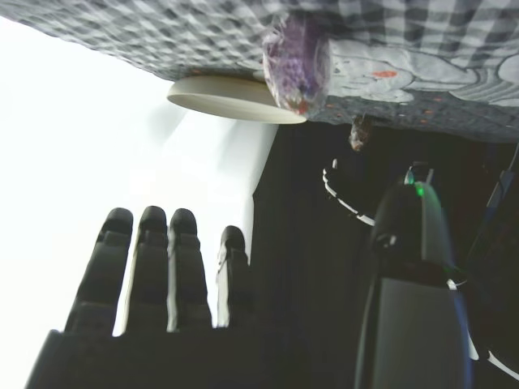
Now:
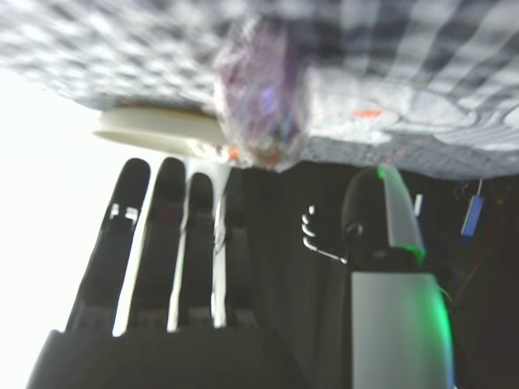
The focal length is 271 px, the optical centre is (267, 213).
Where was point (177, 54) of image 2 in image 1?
[239, 34]
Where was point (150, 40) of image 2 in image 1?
[222, 26]
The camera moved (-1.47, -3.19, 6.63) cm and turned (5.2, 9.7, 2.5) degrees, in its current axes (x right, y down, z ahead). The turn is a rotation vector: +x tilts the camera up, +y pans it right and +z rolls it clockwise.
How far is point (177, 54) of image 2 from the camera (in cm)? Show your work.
Same point in image 1: (239, 34)
Lens distortion: small
Corrected for the turn = (239, 34) rotated by (-5.2, -9.7, -2.5) degrees = (187, 64)
Disparity in x = 187 - 177 = 10 px
Pixels from centre = 187 - 267 = -80 px
Depth = (focal length * move right - pixels from centre * move ahead) / disparity = (271 * (-1.47) - (-80) * 6.63) / 10 = (-398.37 - (-530.4)) / 10 = 132.03 / 10 = 13.2 cm
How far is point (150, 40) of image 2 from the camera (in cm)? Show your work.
Same point in image 1: (222, 26)
Lens distortion: too large to triangulate
Depth by eye ~ 12.1 cm
